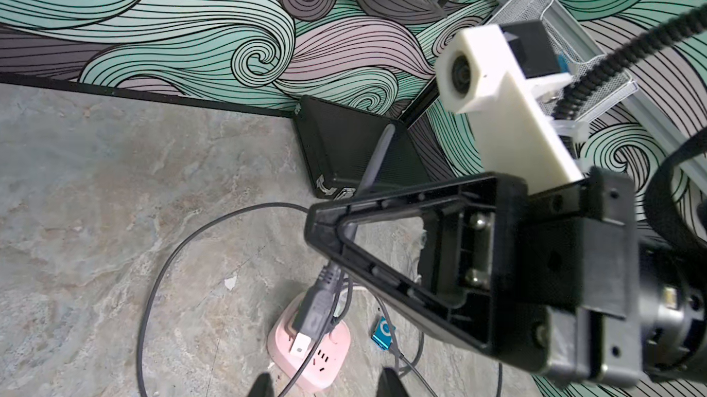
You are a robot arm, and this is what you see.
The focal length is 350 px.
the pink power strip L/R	left
